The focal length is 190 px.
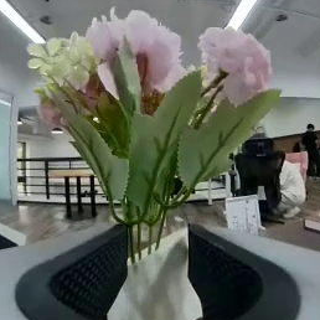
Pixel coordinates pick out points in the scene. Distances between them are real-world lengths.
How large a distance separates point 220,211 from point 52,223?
8.437 feet

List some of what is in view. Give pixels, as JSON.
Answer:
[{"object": "vase", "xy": [150, 318]}]

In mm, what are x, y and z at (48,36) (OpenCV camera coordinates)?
(-2439, -2572, 3113)

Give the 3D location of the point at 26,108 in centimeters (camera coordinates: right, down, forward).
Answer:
(-295.9, -105.6, 351.5)

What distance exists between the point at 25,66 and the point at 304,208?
6078 mm

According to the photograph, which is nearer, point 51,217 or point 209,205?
point 51,217

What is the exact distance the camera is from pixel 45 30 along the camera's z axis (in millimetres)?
2909

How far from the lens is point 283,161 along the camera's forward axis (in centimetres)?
172.1

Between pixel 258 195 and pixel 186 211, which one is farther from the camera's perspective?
pixel 186 211

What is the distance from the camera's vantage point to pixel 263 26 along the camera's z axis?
281.8 cm

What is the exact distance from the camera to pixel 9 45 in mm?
2803

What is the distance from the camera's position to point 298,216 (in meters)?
2.238

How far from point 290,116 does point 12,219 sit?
7.023m

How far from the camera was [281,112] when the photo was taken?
500.0 centimetres

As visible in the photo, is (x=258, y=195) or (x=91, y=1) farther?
(x=91, y=1)

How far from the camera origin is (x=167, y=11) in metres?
2.786

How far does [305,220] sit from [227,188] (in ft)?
6.781

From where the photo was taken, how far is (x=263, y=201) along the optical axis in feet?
6.055
